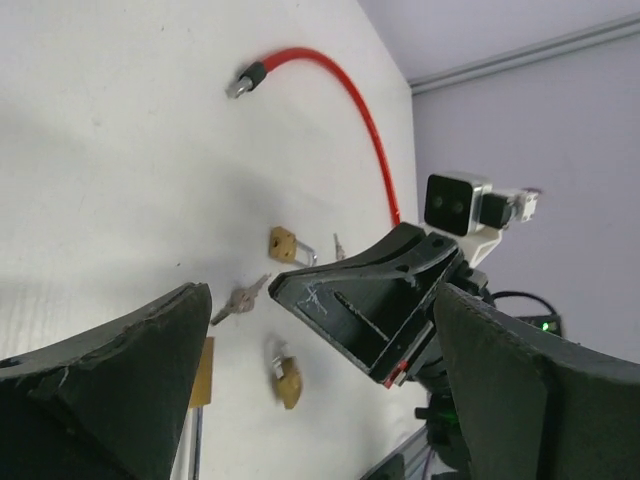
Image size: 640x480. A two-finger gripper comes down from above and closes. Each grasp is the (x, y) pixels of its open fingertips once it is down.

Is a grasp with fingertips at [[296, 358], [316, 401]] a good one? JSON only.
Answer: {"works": false, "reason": "misses"}

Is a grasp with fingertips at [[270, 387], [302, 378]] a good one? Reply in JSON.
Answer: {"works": true}

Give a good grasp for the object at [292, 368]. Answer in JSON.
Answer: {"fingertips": [[266, 389], [305, 379]]}

